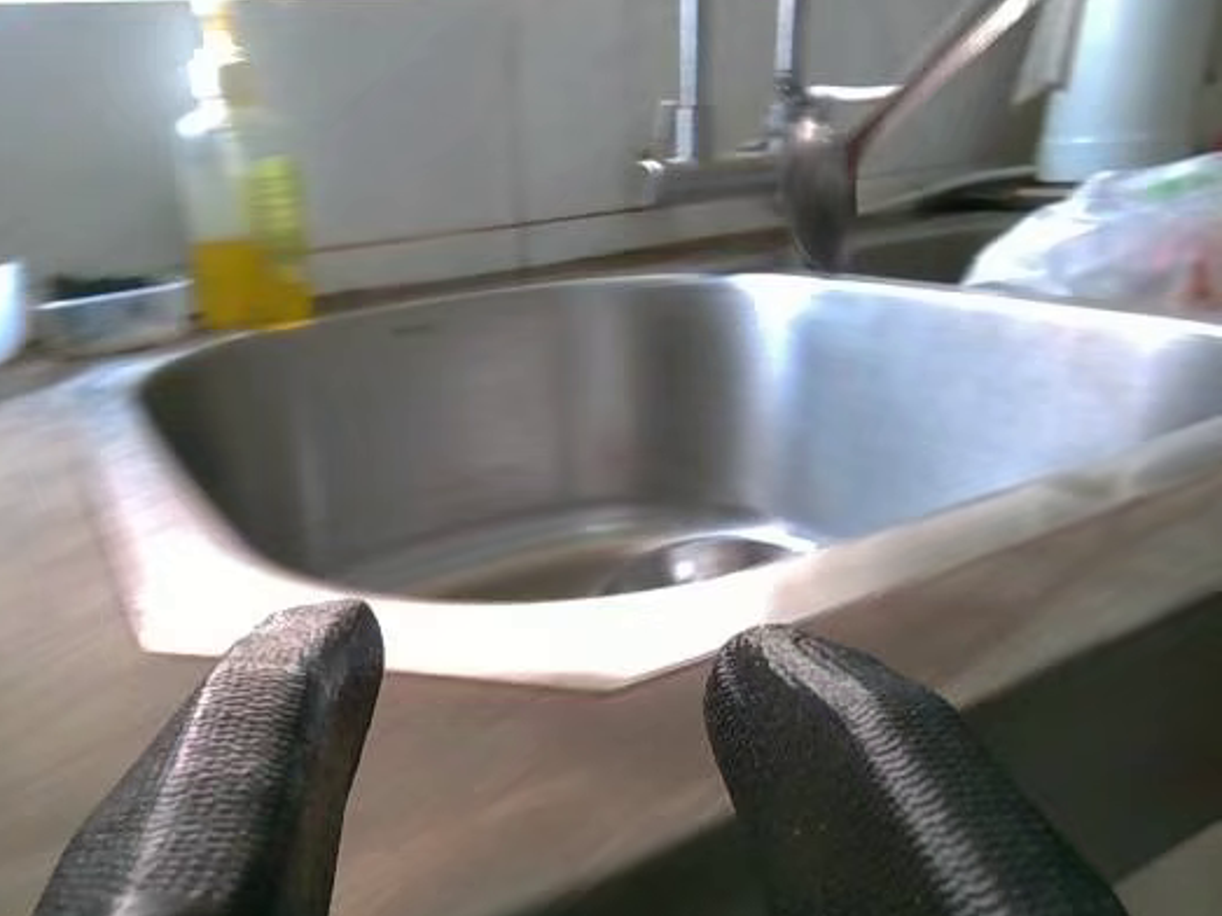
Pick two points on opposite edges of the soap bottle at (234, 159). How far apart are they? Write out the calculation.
Physical size ~ 6.7 cm
Edge pixels: (178, 165), (289, 154)
Size in pixels = sqrt((289 - 178)**2 + (165 - 154)**2) = 112 px
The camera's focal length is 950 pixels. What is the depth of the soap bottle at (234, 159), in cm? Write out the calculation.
Depth = focal length * physical size / size in pixels = 950 * 6.7 / 112 = 56.8 cm
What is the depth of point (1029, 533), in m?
0.223
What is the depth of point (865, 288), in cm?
58.4
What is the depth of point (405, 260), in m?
0.693
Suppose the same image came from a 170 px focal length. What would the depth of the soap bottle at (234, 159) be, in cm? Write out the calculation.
Depth = focal length * physical size / size in pixels = 170 * 6.7 / 112 = 10.2 cm
